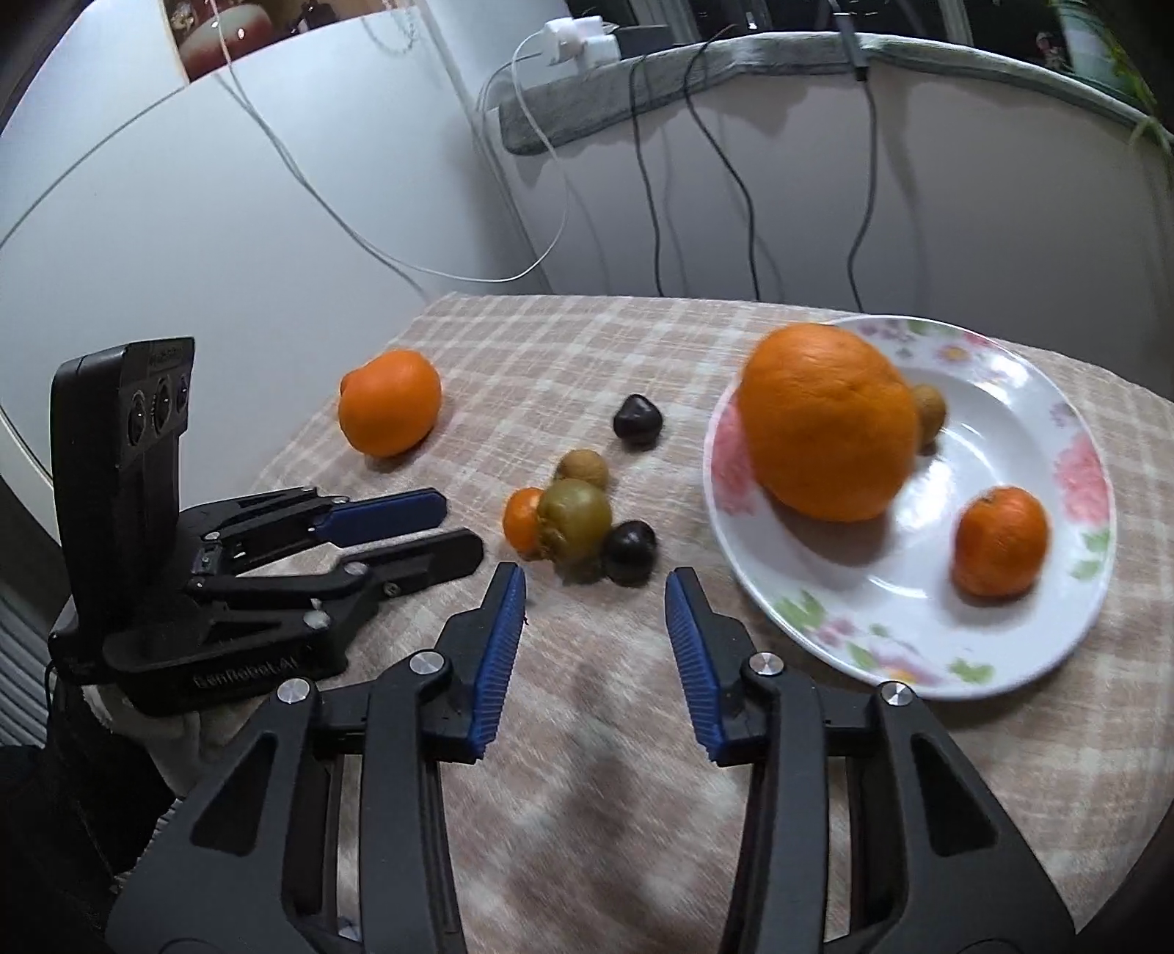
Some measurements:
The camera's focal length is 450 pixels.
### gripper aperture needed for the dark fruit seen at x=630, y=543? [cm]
It's about 2.2 cm across.

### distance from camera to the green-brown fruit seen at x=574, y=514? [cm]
Close to 17.2 cm.

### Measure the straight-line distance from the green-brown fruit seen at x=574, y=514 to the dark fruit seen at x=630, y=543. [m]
About 0.024 m, straight-line.

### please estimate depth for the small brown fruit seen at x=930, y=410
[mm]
The small brown fruit seen at x=930, y=410 sits about 150 mm away.

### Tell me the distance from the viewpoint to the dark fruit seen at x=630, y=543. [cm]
Around 16.9 cm.

